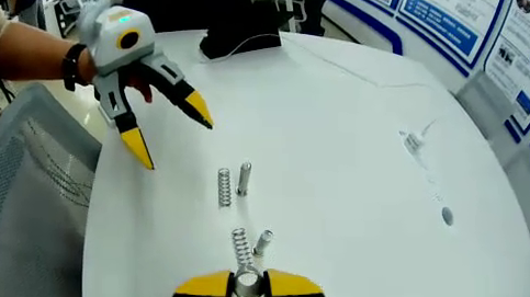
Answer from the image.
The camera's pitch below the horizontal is 48°.
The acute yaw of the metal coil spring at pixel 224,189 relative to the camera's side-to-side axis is 83°.
